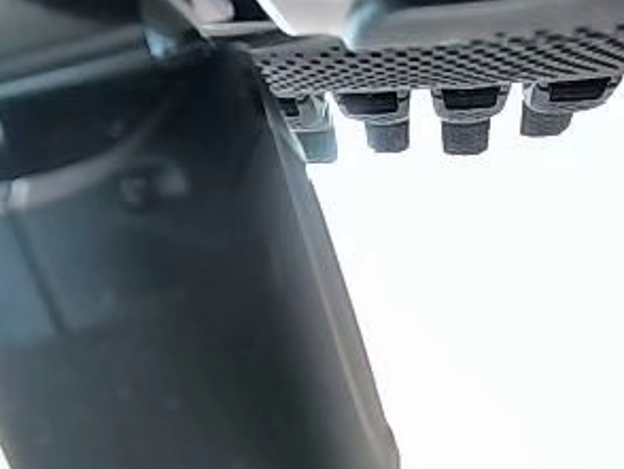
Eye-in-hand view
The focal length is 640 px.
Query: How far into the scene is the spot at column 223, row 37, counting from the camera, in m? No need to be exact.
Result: approximately 0.08 metres
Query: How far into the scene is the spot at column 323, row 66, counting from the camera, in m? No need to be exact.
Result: approximately 0.09 metres
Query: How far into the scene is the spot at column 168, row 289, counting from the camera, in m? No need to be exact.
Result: approximately 0.05 metres
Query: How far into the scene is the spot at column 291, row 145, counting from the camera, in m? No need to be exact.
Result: approximately 0.06 metres
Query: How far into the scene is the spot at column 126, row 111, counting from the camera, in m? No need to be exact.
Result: approximately 0.05 metres
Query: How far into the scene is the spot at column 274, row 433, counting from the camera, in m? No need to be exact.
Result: approximately 0.05 metres
